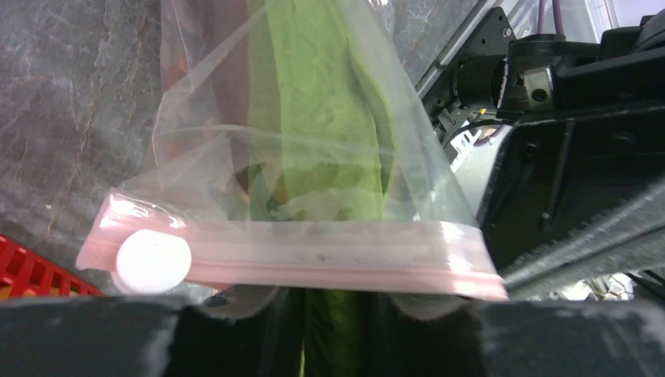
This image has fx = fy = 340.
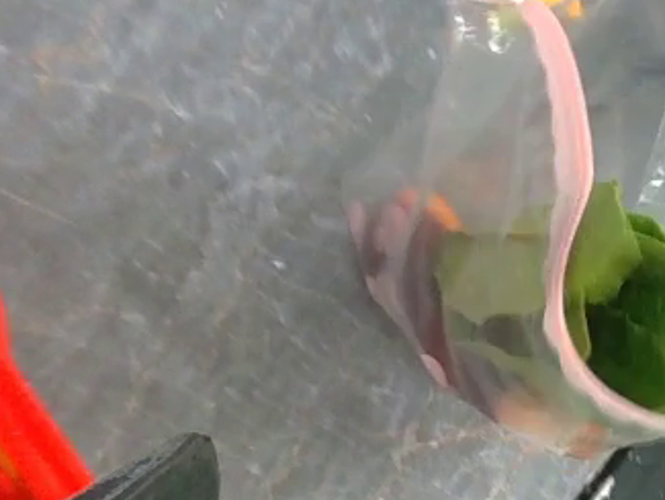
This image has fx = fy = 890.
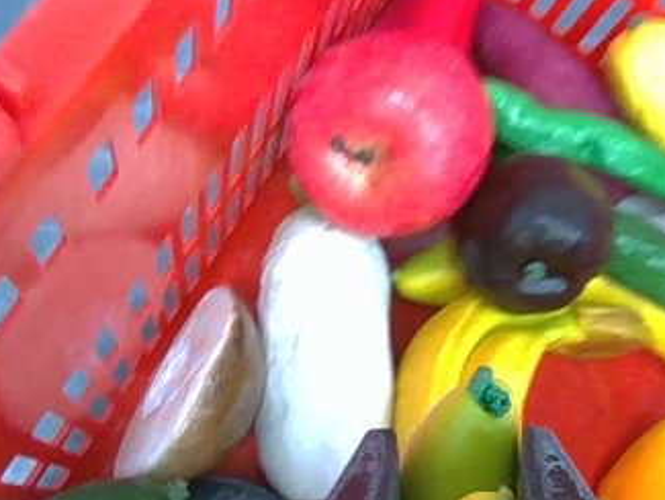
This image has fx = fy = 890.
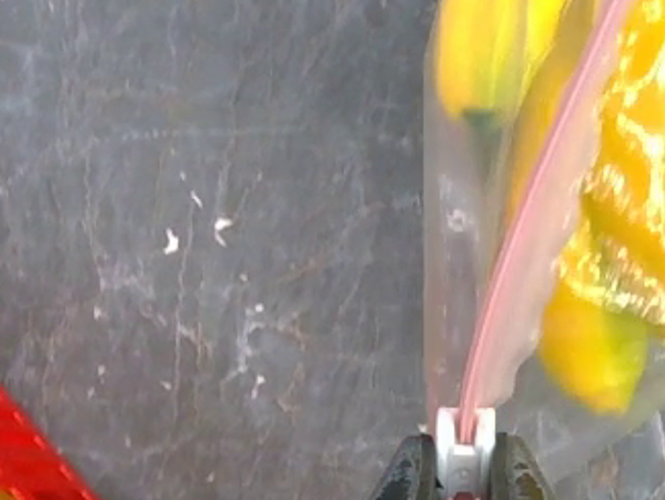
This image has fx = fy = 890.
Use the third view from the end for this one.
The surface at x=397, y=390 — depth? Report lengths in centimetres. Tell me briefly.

The surface at x=397, y=390 appears at a camera distance of 51.1 centimetres.

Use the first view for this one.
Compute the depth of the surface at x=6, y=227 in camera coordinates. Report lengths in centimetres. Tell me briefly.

The surface at x=6, y=227 is at a depth of 25.9 centimetres.

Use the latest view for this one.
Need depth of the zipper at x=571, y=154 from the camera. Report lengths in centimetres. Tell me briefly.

The z-distance from the camera to the zipper at x=571, y=154 is 13.3 centimetres.

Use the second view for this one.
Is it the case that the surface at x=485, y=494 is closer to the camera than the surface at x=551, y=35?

nope

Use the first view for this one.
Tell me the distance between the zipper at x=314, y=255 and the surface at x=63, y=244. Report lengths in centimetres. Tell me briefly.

Measured point to point, the zipper at x=314, y=255 and the surface at x=63, y=244 are 29.0 centimetres apart.

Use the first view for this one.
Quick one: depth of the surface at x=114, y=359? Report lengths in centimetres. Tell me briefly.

Along the camera's viewing axis, the surface at x=114, y=359 is 3.0 centimetres out.

